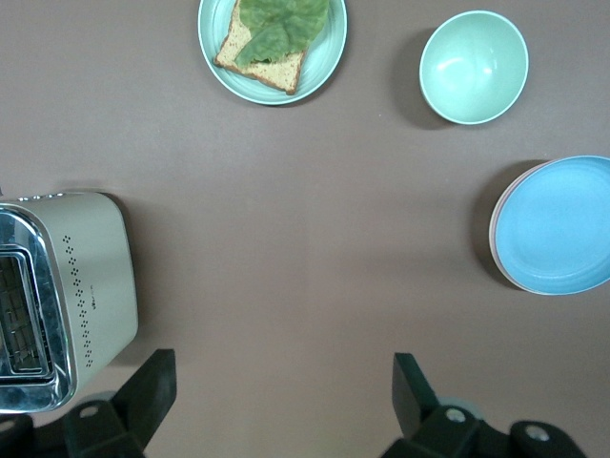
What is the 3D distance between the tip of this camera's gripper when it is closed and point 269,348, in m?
0.46

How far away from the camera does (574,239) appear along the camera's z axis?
534 mm

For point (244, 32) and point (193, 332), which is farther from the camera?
point (193, 332)

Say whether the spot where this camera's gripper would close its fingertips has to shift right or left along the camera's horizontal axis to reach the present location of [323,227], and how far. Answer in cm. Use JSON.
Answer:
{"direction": "right", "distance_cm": 3.4}

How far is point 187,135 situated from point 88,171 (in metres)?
0.17

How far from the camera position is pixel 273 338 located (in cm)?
59.4

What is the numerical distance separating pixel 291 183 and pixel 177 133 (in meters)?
0.18

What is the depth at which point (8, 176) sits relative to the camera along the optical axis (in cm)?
56.1

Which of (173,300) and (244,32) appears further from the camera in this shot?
(173,300)

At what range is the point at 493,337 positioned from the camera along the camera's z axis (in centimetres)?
57.9

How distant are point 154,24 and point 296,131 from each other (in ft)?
0.81

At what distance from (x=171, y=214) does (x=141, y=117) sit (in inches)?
5.77

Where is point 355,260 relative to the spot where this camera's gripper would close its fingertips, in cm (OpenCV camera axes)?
(8.4, -2.0, 40.1)

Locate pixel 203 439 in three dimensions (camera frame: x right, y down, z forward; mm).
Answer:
(-181, 357, 635)

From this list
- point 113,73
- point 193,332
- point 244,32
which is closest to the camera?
point 244,32

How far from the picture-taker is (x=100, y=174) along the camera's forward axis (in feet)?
1.82

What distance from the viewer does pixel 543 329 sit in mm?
574

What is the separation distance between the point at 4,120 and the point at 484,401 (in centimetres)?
86.5

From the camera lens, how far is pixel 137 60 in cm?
52.4

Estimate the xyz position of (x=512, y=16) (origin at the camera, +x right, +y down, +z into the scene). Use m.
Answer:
(0.277, -0.293, 0.496)

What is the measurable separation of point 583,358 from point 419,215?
353 millimetres

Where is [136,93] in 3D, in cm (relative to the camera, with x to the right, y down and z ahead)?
(-24.9, -20.2, 53.2)

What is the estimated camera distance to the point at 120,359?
24.09 inches

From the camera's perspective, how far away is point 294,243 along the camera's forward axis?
56.4 centimetres

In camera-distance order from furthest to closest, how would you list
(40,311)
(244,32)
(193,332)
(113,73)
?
(193,332) → (113,73) → (244,32) → (40,311)

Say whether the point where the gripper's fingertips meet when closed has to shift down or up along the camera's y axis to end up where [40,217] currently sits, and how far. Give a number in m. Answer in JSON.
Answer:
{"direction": "up", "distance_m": 0.080}

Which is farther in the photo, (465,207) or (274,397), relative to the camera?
(274,397)
